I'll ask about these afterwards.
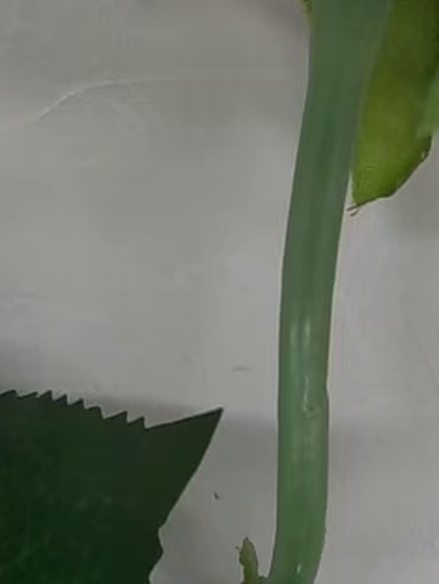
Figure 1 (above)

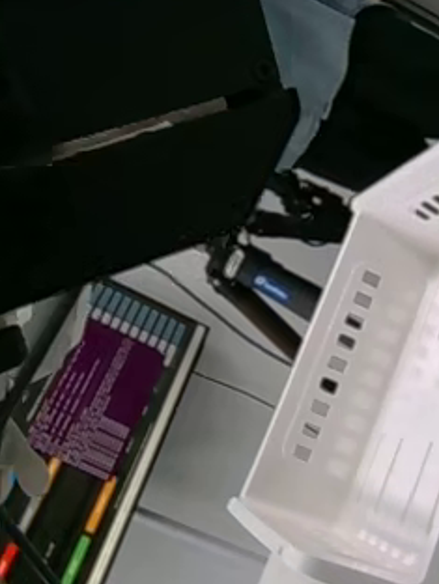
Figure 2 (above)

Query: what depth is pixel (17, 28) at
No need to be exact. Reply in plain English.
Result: 10 centimeters from the camera.
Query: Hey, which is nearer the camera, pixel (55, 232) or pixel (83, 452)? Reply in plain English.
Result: Pixel (55, 232), by the look of it.
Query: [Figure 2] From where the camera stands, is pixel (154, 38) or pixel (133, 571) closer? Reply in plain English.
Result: Pixel (154, 38) is the nearer one.
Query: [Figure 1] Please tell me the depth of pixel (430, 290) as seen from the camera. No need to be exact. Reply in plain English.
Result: It's 10 centimeters away.
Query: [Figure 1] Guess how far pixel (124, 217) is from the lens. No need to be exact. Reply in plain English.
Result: I'd say 11 centimeters.
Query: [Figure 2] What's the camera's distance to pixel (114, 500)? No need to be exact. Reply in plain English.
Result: Roughly 200 centimeters from the viewpoint.
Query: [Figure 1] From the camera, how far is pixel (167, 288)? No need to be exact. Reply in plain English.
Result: Depth: 11 centimeters.
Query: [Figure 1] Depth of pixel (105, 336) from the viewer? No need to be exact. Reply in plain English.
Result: Depth: 11 centimeters.
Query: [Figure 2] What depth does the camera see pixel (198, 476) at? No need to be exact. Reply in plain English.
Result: Depth: 227 centimeters.
